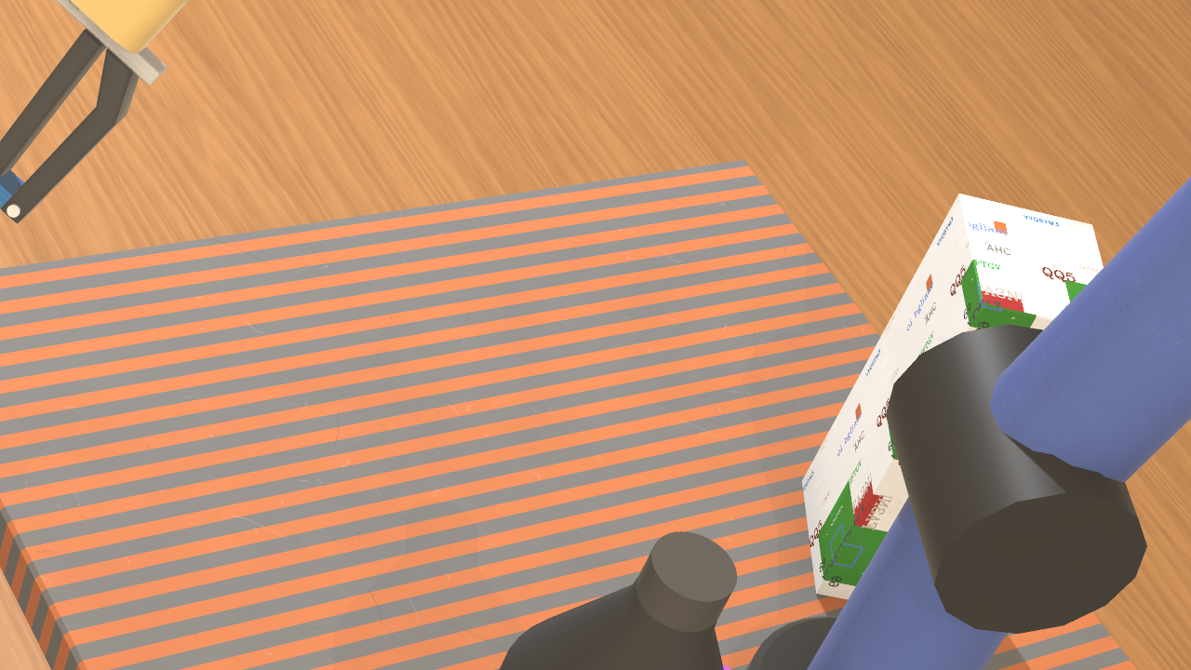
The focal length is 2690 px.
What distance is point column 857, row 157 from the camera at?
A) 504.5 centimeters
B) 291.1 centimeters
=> B) 291.1 centimeters
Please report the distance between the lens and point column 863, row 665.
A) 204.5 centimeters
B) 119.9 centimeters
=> B) 119.9 centimeters
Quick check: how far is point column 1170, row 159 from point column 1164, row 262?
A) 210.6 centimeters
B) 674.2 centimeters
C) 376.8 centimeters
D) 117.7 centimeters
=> A) 210.6 centimeters
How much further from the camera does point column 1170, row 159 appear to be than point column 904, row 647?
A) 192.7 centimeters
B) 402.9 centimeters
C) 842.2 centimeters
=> A) 192.7 centimeters
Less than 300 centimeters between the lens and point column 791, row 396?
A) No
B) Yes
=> B) Yes
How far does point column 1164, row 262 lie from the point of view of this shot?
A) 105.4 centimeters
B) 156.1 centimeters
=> A) 105.4 centimeters
